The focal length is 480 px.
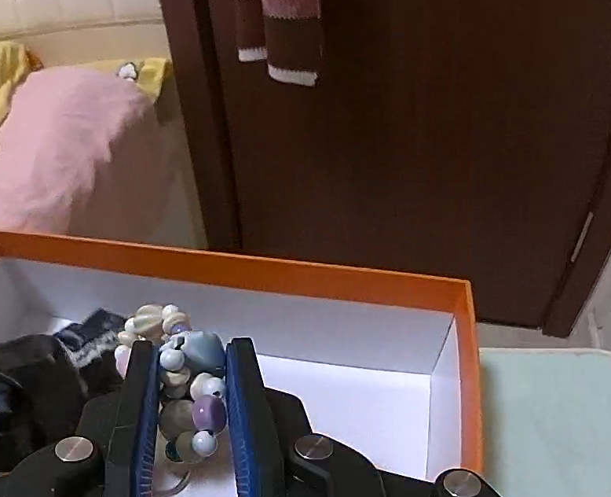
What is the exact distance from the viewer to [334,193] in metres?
0.866

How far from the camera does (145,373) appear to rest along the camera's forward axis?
0.325 feet

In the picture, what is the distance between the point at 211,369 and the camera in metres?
0.118

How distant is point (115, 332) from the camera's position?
0.181m

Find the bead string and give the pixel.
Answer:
(188, 388)

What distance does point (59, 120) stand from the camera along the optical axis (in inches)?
24.27

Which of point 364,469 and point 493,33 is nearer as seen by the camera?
point 364,469

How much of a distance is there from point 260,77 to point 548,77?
46.0cm

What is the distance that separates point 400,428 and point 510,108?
614 mm

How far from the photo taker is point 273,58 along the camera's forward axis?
0.598 m

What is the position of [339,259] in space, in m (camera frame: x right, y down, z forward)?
(0.069, 0.021, 0.973)

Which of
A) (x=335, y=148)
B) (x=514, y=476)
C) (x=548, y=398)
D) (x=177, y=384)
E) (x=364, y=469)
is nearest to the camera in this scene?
(x=364, y=469)

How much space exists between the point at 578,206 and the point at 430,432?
2.327ft

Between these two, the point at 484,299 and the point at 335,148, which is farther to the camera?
the point at 484,299

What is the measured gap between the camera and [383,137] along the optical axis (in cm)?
76.8

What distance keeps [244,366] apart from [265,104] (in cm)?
72.4

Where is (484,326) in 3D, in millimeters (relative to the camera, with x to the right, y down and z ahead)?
(407, 172, 1017)

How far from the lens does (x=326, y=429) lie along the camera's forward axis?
0.216 meters
